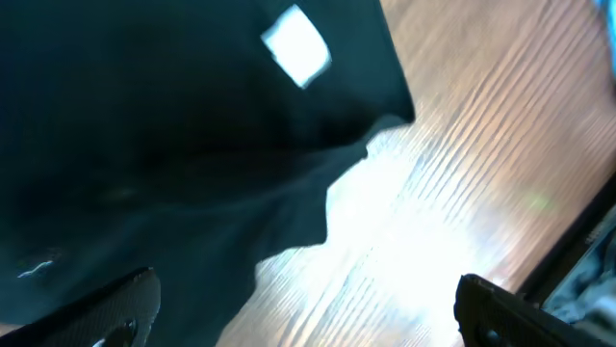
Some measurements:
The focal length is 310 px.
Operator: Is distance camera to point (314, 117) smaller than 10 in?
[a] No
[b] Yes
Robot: b
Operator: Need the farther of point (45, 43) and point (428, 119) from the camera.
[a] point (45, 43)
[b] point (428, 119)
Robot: b
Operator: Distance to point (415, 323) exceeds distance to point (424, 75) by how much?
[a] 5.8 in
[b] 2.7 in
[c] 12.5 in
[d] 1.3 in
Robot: b
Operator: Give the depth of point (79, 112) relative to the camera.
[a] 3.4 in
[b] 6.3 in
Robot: b
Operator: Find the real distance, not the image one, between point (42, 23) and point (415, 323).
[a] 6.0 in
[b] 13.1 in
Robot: b
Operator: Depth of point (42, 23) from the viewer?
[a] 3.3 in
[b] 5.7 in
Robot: b
